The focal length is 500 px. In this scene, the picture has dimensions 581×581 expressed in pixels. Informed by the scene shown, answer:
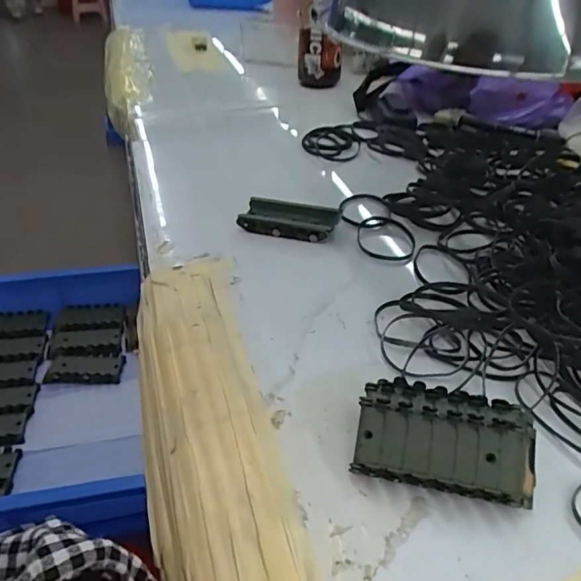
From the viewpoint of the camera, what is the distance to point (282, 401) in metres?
0.334

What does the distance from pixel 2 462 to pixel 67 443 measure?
0.065 metres

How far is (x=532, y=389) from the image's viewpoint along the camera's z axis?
34.7cm

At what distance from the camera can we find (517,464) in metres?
0.269

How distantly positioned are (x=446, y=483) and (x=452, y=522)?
0.020 m

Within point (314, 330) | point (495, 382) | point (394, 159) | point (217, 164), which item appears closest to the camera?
point (495, 382)

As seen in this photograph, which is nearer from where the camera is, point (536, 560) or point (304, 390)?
point (536, 560)

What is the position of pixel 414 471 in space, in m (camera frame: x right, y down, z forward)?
(0.068, 0.099, 0.276)

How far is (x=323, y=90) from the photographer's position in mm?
874

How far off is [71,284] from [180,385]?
44.8 centimetres

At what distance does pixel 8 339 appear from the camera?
2.226 ft

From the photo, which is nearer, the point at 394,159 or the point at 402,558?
the point at 402,558

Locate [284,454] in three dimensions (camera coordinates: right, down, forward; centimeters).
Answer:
(-0.3, 9.8, 30.0)

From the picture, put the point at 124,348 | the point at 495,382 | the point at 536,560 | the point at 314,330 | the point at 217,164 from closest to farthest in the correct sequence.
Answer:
1. the point at 536,560
2. the point at 495,382
3. the point at 314,330
4. the point at 124,348
5. the point at 217,164

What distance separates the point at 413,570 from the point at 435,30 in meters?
0.337

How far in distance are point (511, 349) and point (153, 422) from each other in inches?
9.87

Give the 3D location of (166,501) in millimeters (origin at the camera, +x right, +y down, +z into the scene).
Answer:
(-68, 116, 276)

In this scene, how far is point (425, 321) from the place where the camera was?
0.388m

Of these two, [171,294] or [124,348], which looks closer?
[171,294]

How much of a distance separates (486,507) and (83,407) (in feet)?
1.631

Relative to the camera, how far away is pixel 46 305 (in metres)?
0.726

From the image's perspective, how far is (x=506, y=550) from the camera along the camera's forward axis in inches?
10.09

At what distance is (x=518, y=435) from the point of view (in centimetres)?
27.4
